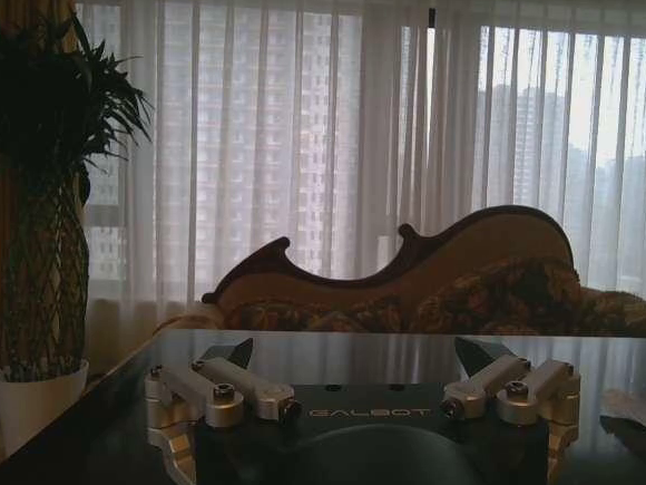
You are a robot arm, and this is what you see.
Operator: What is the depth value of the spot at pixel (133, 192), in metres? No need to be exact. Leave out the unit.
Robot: 2.46
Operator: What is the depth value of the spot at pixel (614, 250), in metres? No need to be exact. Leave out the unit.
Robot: 2.65
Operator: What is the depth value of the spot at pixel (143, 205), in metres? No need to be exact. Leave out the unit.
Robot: 2.47
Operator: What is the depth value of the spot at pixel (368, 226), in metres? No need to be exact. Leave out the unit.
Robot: 2.54
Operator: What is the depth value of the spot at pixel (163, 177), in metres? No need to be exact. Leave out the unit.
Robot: 2.46
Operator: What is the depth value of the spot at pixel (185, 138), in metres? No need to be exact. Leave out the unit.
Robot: 2.45
